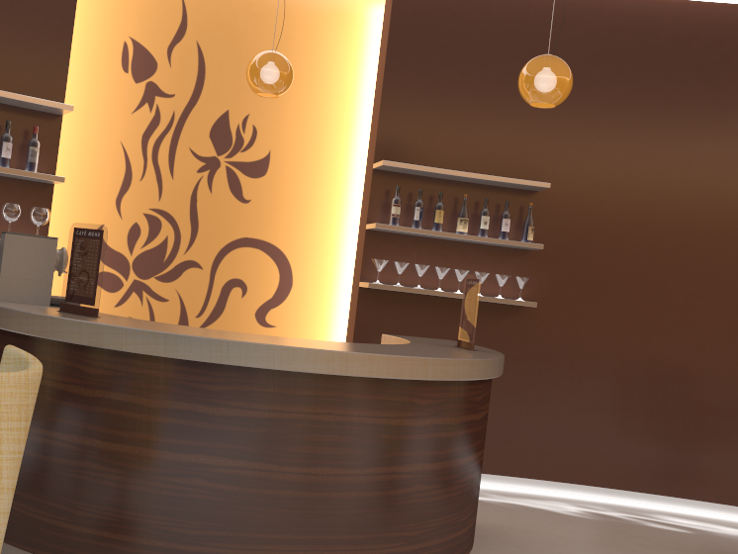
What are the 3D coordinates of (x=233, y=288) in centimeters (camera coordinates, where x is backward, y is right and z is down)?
(-679, -105, 9)

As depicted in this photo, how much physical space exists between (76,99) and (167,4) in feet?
3.30

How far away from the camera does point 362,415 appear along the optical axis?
373 centimetres

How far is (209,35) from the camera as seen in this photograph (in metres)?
6.65

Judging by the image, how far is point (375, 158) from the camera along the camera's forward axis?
6407mm

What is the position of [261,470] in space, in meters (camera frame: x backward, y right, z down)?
(-3.57, -0.44, 0.79)

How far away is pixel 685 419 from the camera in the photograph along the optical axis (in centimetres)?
664

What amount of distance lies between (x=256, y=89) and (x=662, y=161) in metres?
3.17

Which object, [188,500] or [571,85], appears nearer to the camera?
[188,500]

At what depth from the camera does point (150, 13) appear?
6.46m

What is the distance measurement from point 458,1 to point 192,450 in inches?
170

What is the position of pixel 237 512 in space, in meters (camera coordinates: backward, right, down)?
(-3.55, -0.53, 0.96)

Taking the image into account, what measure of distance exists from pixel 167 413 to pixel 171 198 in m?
3.32

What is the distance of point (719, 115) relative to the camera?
6.67 m

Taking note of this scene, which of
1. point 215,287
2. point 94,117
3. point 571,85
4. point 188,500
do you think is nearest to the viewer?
point 188,500

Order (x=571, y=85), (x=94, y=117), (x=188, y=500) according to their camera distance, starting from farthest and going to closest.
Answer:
(x=94, y=117)
(x=571, y=85)
(x=188, y=500)

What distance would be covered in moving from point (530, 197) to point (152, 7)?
10.4 feet

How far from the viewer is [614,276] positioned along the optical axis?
6679 millimetres

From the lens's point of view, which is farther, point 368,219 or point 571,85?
point 368,219

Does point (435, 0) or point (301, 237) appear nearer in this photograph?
point (435, 0)

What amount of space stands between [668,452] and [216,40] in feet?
15.1

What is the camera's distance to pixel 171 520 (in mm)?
3524

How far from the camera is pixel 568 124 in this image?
6673mm
